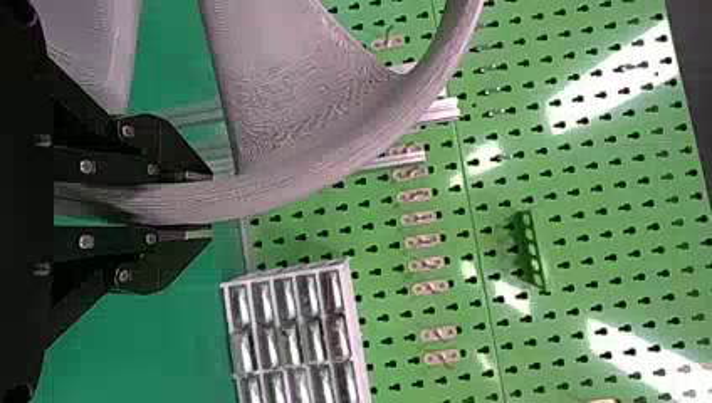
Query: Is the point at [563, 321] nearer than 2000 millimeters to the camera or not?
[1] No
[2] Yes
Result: [2] Yes
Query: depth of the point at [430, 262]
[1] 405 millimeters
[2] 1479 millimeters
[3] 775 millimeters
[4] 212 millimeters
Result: [3] 775 millimeters
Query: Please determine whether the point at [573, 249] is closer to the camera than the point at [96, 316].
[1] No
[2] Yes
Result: [1] No
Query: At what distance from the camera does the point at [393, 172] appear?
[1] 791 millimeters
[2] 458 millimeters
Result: [1] 791 millimeters
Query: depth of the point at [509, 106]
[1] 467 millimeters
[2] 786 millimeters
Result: [2] 786 millimeters
